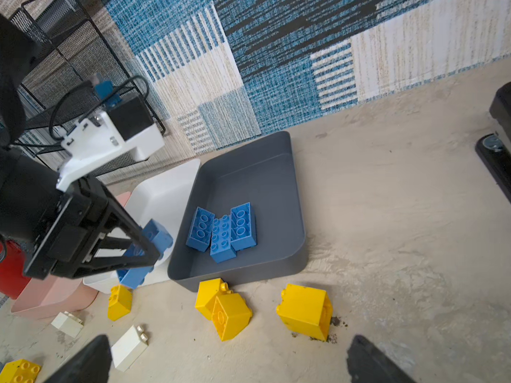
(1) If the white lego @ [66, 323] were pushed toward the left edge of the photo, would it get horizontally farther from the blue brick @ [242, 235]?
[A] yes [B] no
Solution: [A] yes
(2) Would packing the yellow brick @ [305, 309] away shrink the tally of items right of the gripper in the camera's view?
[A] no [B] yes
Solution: [B] yes
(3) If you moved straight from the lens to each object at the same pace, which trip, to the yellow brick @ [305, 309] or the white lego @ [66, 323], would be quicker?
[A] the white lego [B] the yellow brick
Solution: [B] the yellow brick
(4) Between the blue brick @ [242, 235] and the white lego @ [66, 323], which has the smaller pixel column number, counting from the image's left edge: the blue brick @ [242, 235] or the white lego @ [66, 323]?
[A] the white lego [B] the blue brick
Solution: [A] the white lego
